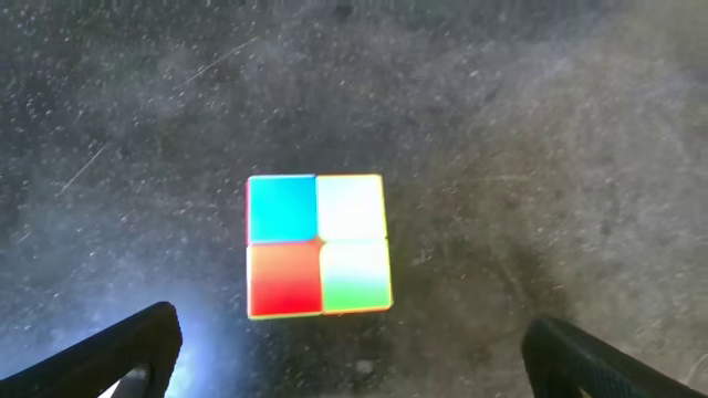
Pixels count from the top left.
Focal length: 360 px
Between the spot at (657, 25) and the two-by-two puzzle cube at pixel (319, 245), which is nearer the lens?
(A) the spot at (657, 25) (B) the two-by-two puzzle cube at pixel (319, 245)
(B) the two-by-two puzzle cube at pixel (319, 245)
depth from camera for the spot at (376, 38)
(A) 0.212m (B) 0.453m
(A) 0.212m
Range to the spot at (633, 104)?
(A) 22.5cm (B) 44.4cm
(A) 22.5cm
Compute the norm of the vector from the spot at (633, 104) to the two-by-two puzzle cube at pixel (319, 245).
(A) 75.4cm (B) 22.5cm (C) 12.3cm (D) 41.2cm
(B) 22.5cm
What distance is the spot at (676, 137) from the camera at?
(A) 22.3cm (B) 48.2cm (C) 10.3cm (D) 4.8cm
(A) 22.3cm
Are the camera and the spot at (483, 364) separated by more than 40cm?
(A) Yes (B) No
(B) No
